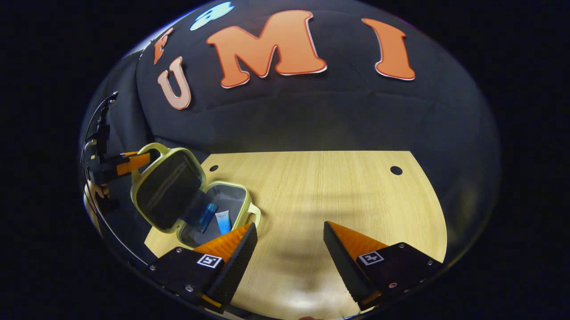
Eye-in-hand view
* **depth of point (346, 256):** 77 millimetres
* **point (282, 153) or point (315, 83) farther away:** Point (282, 153)
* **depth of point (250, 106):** 495 millimetres
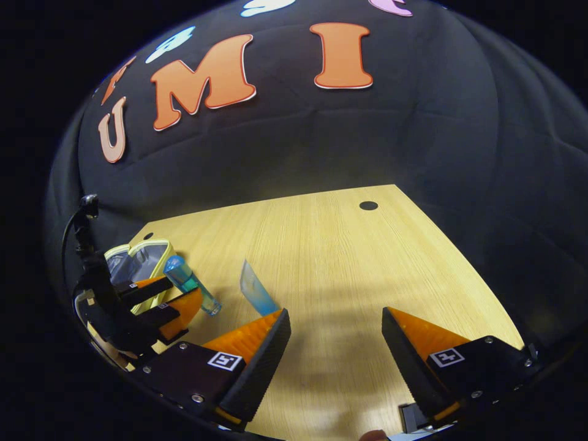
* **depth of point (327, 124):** 493 millimetres
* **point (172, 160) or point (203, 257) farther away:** Point (172, 160)
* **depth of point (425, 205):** 581 millimetres
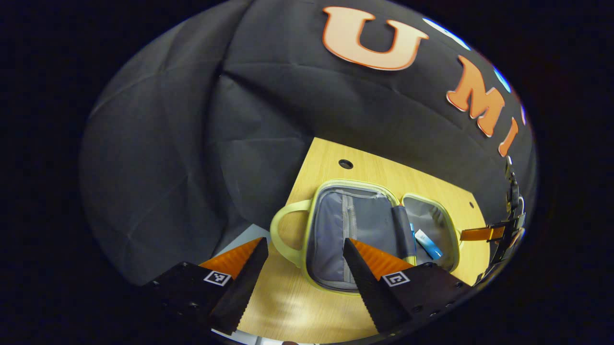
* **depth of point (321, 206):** 326 millimetres
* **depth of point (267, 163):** 683 millimetres
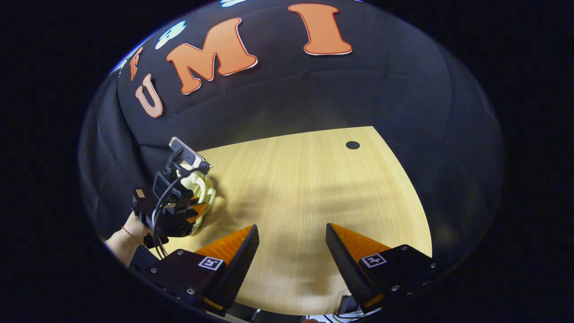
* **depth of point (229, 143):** 705 millimetres
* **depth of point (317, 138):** 583 millimetres
